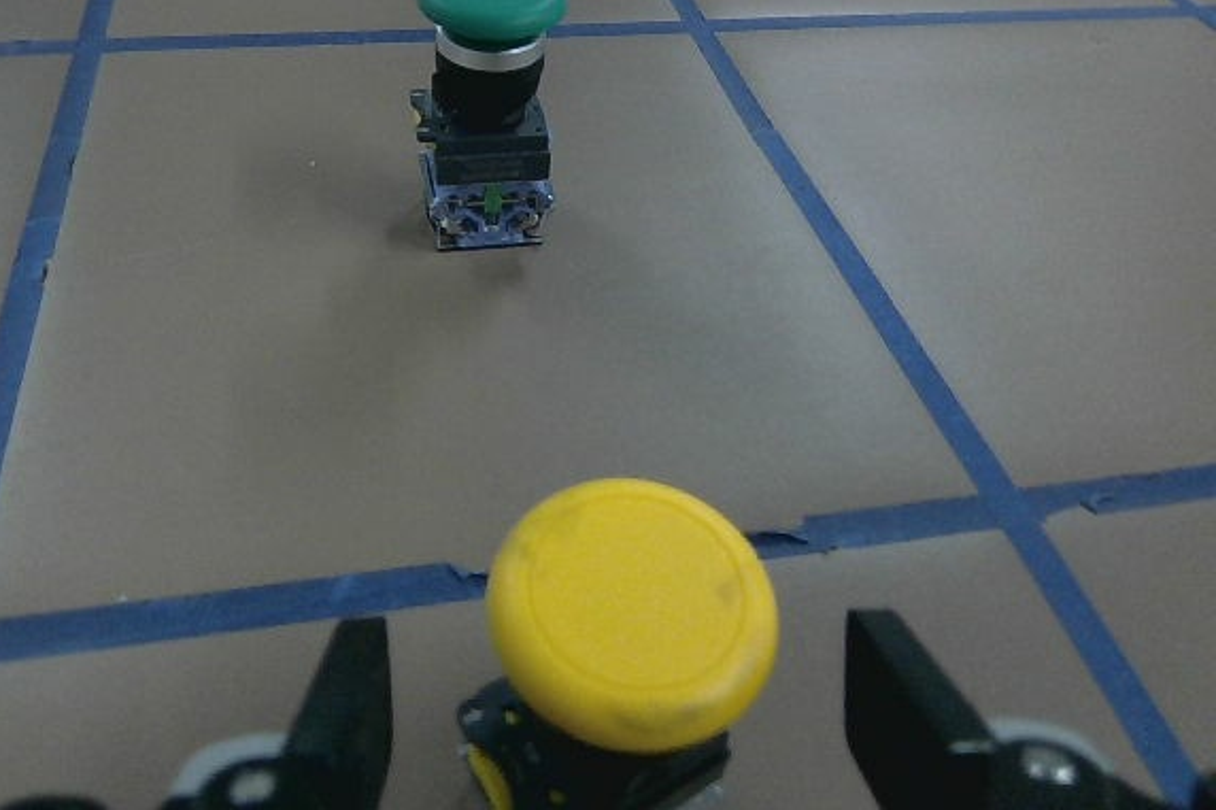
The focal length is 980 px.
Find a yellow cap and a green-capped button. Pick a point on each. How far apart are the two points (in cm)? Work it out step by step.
Yellow cap: at (632, 606), depth ≈ 12.8 cm
Green-capped button: at (496, 3), depth ≈ 24.9 cm
Offset across the image ≈ 11.7 cm
Depth offset = 24.9 − 12.8 = 12.1 cm
Straight-line distance = √(offset across the image² + depth offset²) = √(11.7² + 12.1²) = 16.8 cm
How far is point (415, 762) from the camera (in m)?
0.187
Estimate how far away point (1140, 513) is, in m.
0.239
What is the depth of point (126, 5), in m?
0.392
